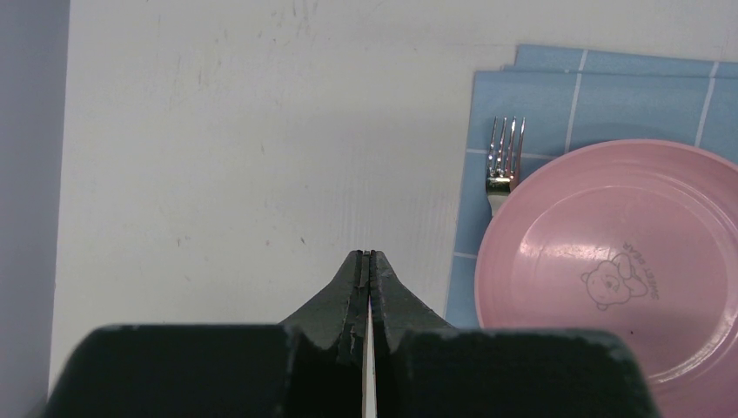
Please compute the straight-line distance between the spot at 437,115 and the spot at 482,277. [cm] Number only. 13.2
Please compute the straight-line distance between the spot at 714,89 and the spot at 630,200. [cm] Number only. 9.1
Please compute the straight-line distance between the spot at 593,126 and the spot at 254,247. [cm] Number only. 29.6
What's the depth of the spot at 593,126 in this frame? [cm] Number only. 27.1
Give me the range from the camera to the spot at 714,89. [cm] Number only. 25.1
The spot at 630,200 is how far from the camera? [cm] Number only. 26.0
